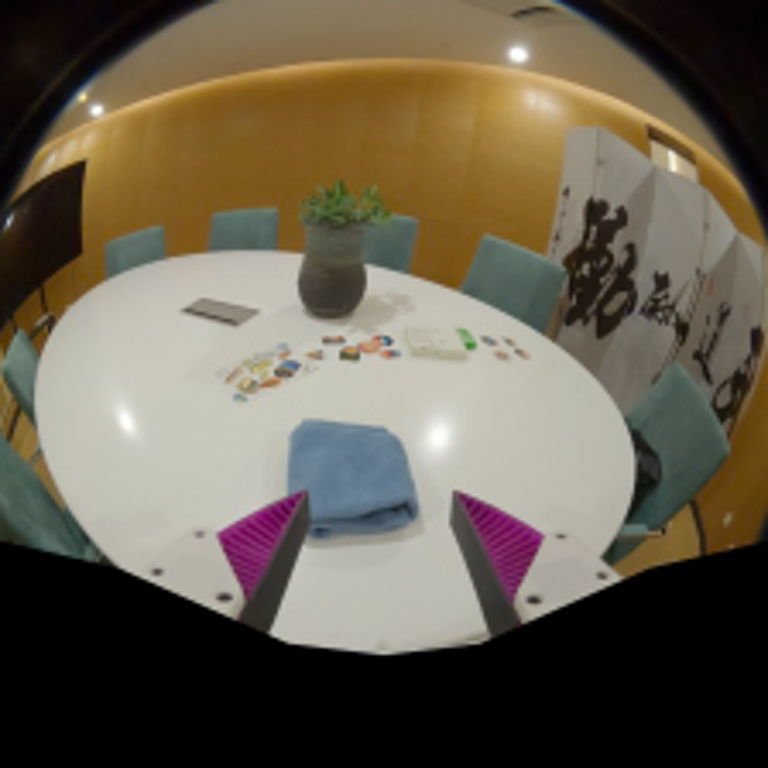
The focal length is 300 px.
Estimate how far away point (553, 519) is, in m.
0.41
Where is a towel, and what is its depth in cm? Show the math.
Position in the image: (358, 478)
Edges: (288, 480), (408, 471)
Apparent span = √((408 - 288)² + (480 - 471)²) = 120 px
True span ≈ 16.7 cm
Depth = focal length · true span / apparent span = 300 · 16.7 / 120 = 41.8 cm
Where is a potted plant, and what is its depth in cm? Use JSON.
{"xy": [330, 279], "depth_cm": 76.3}
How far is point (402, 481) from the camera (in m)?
0.39
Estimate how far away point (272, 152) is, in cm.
218.1
